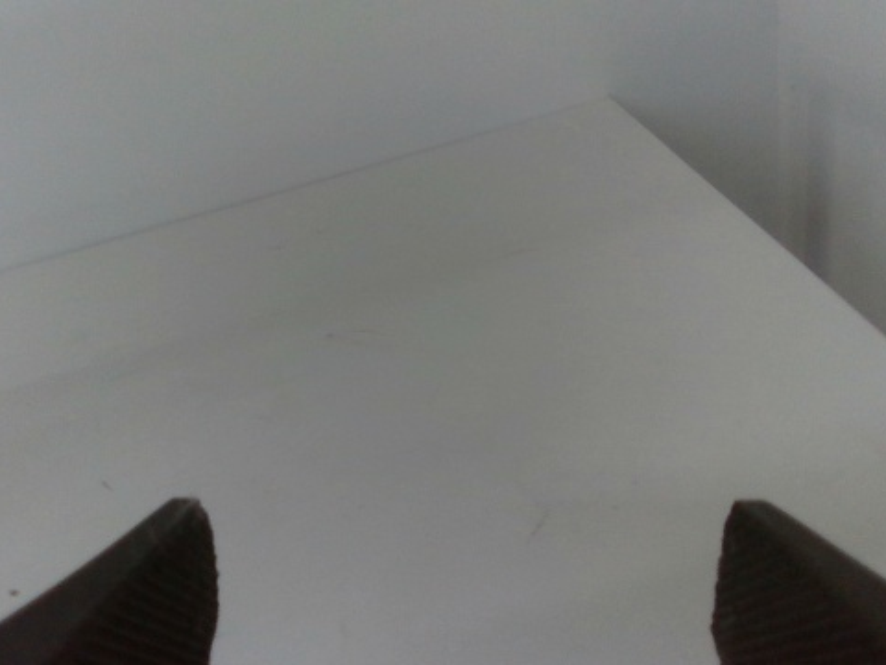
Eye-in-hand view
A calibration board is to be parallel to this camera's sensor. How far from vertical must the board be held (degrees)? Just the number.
33
